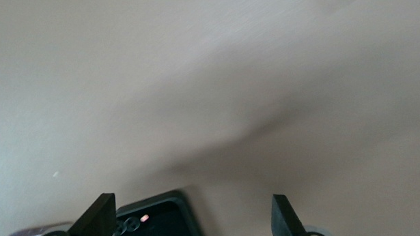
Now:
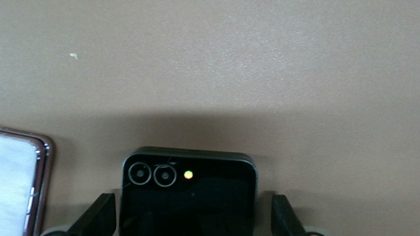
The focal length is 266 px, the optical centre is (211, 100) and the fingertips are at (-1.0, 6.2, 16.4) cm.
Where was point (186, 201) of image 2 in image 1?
[150, 233]
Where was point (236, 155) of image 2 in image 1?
[168, 194]
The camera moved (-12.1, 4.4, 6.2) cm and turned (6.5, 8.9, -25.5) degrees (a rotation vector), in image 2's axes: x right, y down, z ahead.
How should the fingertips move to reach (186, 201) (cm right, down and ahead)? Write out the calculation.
Same point in image 1: (150, 233)
Lens distortion: small
Without the rotation = (150, 233) rotated by (-6.5, -8.9, 25.5) degrees = (34, 228)
Shift in x = 34 - 186 = -152 px
Pixels from centre = 34 - 211 = -177 px
Depth = (focal length × move right - pixels from centre × move ahead) / shift = (266 × (-12.1) - (-177) × 6.2) / (-152) = (-3218.6 - (-1097.4)) / (-152) = -2121.2 / (-152) = 14.0 cm
Right of the camera = (x - centre x) × depth / focal length = (186 - 211) × 14.0 / 266 = -1.3 cm
Down from the camera = (y - centre y) × depth / focal length = (201 - 100) × 14.0 / 266 = 5.3 cm
From the fingertips = (right, down, depth) - fingertips = (-1.3, 5.3, 14.0) - (-1.0, 6.2, 16.4) = (-0.3, -0.9, -2.4) cm
Between the fingers? maybe
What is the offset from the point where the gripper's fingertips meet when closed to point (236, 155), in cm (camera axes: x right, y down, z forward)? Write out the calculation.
Same point in image 1: (168, 194)
Lens distortion: small
Without the rotation = (168, 194) rotated by (-6.5, -8.9, 25.5) degrees = (75, 194)
Shift in x = 75 - 236 = -161 px
Pixels from centre = 75 - 211 = -136 px
Depth = (focal length × move right - pixels from centre × move ahead) / shift = (266 × (-12.1) - (-136) × 6.2) / (-161) = (-3218.6 - (-843.2)) / (-161) = -2375.4 / (-161) = 14.8 cm
Right of the camera = (x - centre x) × depth / focal length = (236 - 211) × 14.8 / 266 = 1.4 cm
Down from the camera = (y - centre y) × depth / focal length = (155 - 100) × 14.8 / 266 = 3.1 cm
From the fingertips = (right, down, depth) - fingertips = (1.4, 3.1, 14.8) - (-1.0, 6.2, 16.4) = (2.4, -3.1, -1.6) cm
Between the fingers? no
